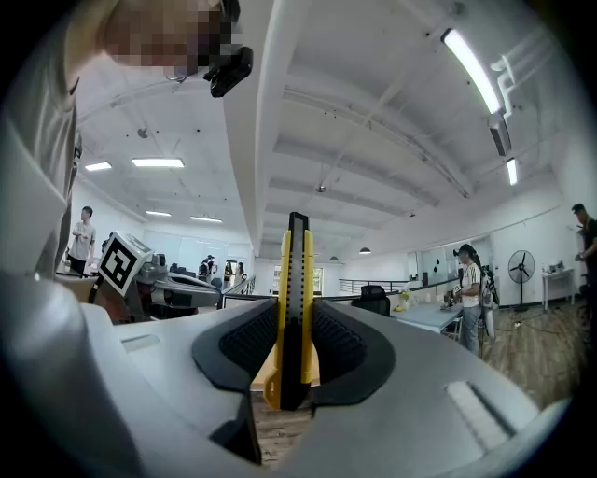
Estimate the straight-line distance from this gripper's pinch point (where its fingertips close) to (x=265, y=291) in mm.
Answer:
7482

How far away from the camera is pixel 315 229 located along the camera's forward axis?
726.4 centimetres

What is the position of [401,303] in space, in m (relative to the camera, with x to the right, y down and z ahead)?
(1.512, 1.008, 1.659)

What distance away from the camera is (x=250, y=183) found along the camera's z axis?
1477 mm

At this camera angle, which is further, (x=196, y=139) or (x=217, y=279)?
(x=217, y=279)

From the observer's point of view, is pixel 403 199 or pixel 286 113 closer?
pixel 286 113

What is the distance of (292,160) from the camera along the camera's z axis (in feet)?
10.232

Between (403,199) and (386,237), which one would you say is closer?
(403,199)

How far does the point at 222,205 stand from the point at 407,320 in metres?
6.413

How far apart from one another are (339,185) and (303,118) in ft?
7.609

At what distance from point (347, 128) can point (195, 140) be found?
320.5 cm

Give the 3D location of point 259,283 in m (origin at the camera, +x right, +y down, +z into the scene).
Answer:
(-1.944, 2.473, 6.822)

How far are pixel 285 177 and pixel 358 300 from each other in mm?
3501

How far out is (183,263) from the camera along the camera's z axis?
4916 mm

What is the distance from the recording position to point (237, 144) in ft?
3.211

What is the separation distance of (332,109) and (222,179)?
3.575 meters

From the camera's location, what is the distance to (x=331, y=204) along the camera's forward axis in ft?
16.696

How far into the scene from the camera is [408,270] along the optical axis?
488.9 cm

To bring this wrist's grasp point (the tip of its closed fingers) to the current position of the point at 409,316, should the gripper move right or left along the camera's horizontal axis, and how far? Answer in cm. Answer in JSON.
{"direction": "right", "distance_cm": 137.5}

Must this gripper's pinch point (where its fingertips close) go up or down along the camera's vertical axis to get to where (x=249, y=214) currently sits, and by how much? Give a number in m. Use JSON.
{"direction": "up", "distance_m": 0.405}

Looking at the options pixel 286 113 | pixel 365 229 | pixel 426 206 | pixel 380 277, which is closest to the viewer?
pixel 286 113

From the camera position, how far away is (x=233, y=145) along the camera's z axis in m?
0.981

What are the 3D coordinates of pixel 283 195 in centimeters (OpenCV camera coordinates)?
(-50.1, -132.8, 463.6)

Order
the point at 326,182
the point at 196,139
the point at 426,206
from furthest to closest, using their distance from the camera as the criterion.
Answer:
the point at 426,206 > the point at 326,182 > the point at 196,139

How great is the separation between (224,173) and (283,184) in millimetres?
1741

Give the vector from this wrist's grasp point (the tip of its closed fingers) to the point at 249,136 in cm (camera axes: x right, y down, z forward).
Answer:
(-36.7, -81.2, 82.2)

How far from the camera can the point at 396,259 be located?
5.395 metres
